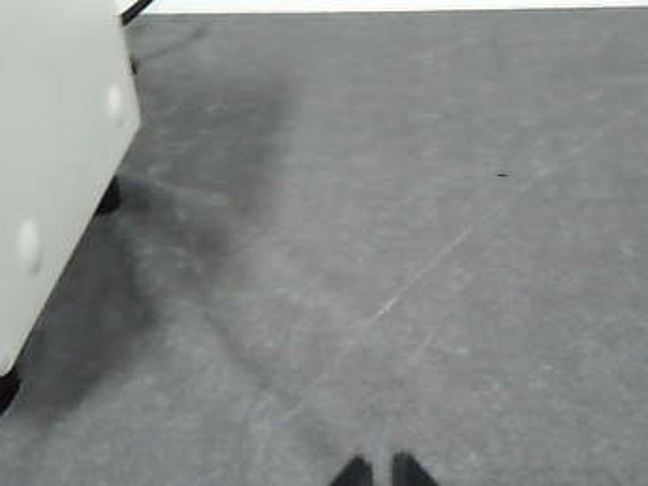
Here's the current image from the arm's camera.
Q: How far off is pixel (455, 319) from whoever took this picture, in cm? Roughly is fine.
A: The camera is 34 centimeters from pixel (455, 319).
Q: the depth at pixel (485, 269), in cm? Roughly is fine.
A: Close to 37 centimeters.
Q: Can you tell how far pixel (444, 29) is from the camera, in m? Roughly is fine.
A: It's roughly 0.64 meters from the lens.
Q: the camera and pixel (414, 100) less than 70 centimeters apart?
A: Yes.
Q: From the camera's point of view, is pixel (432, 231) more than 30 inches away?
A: No.
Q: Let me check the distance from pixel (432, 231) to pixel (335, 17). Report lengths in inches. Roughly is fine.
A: My estimate is 13 inches.
